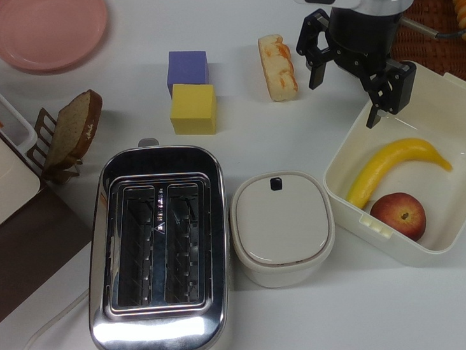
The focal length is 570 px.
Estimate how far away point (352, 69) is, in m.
0.65
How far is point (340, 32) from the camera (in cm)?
59.7
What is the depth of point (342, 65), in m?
0.66
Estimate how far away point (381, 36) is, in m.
0.59
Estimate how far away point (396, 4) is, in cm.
55.1
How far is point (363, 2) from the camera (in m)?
0.55
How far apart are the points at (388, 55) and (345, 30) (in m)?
0.07
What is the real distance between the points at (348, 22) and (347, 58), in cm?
7.2
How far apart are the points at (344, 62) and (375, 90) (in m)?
0.05
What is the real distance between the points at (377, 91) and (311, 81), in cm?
10.2
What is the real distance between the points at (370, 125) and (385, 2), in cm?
18.2
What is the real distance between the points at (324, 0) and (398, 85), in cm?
13.2
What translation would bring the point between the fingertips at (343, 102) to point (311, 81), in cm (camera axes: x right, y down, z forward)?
-4.0, -2.7, 0.3
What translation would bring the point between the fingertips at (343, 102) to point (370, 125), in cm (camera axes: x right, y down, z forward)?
3.0, 2.9, -2.7
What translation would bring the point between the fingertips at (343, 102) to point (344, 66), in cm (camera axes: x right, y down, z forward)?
-0.5, -3.9, -5.3
